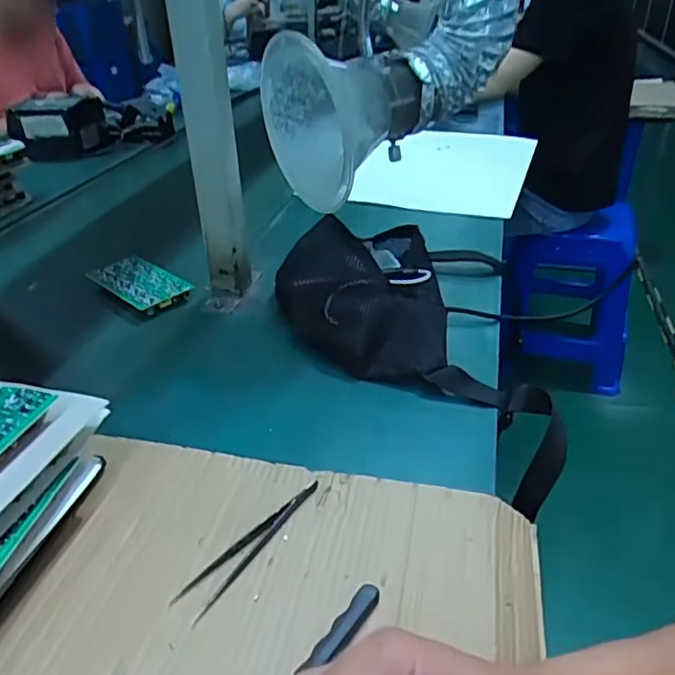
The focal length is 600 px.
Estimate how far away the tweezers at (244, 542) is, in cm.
41.6
